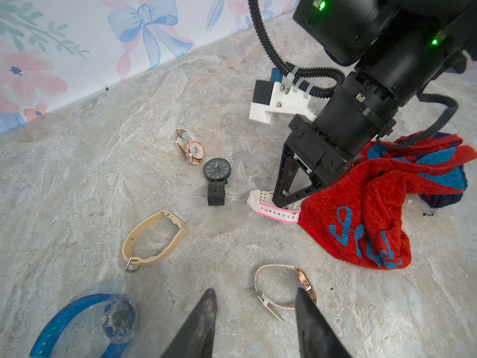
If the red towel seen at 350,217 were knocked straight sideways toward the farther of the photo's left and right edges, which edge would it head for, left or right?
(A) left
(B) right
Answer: (A) left
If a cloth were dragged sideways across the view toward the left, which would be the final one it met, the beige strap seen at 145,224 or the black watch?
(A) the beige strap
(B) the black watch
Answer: (A) the beige strap
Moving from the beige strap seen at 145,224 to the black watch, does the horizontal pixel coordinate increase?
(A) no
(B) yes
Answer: (B) yes
